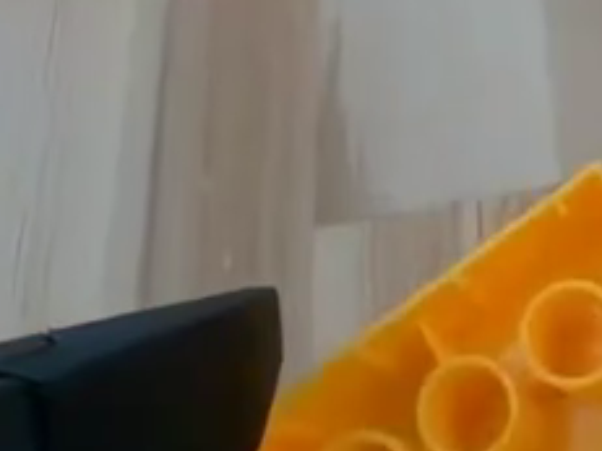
Camera-to-point at x=590, y=402 range (inches)? Just the number.
Answer: 4.0
Has the point at x=147, y=32 got more than 3 inches of space between it and the camera? (Y/N)
Answer: Y
i need the depth for the point at x=233, y=261
I need it in inches. Just the number.
Answer: 5.9
How big is the depth gap between the point at x=321, y=199 and the point at x=553, y=415 (inches)? Just the number.
Answer: 1.7
Distance of the point at x=58, y=61 from the lens (inches)? Just the number.
Answer: 7.5
I'm wondering how far the point at x=553, y=415 is from the point at x=233, y=261. I need it in inches. Just the number.
Answer: 2.6
